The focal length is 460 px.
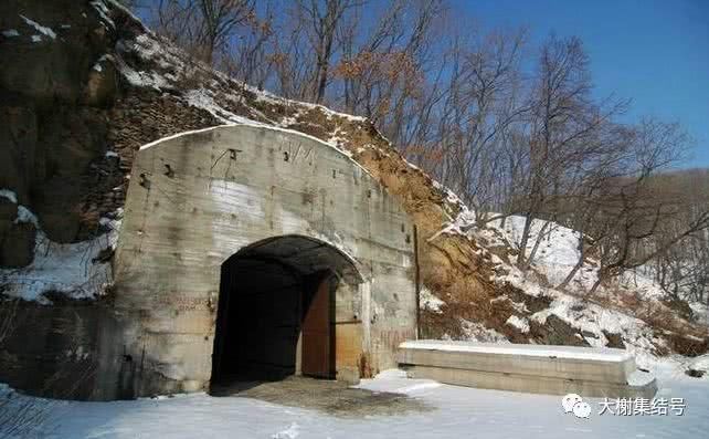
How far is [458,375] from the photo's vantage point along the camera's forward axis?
8.69m

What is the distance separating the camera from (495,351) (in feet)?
27.1

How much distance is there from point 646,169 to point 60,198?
18.2 metres

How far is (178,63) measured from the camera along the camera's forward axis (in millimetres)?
14281

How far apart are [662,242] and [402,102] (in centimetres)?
1465

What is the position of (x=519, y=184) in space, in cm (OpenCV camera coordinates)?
(711, -152, 1994)

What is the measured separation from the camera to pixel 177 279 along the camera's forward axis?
7398 mm

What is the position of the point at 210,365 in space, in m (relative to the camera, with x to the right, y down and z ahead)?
(-2.31, 2.33, 7.41)

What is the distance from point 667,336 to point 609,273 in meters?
3.45

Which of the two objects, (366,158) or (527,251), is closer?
(366,158)

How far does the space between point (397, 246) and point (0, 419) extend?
8017mm

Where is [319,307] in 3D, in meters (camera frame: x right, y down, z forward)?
(-0.79, 2.01, 10.52)

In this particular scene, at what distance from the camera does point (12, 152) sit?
7.31 m

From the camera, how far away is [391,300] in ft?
34.1

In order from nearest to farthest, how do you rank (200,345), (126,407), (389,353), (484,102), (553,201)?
1. (126,407)
2. (200,345)
3. (389,353)
4. (553,201)
5. (484,102)

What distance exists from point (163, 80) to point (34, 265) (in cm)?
717

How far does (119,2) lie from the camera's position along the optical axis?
45.1 ft

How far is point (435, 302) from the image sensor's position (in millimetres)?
12922

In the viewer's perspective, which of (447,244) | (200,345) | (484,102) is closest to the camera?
(200,345)

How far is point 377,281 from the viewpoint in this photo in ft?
33.6

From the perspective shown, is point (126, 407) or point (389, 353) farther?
point (389, 353)

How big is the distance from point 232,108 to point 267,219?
287 inches
